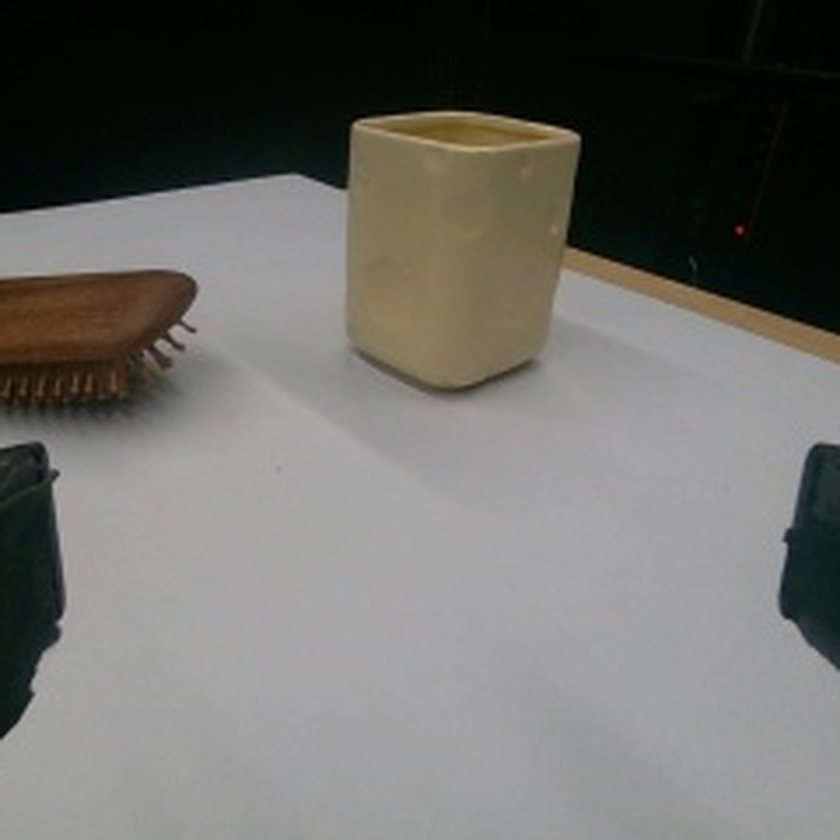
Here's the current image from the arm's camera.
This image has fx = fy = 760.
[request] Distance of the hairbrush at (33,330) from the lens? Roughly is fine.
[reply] 30 cm
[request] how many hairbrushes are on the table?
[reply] just one
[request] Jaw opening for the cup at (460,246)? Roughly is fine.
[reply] 10 cm
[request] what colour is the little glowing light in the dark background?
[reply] it's red
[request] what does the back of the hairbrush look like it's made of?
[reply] it looks like it's made of wood.
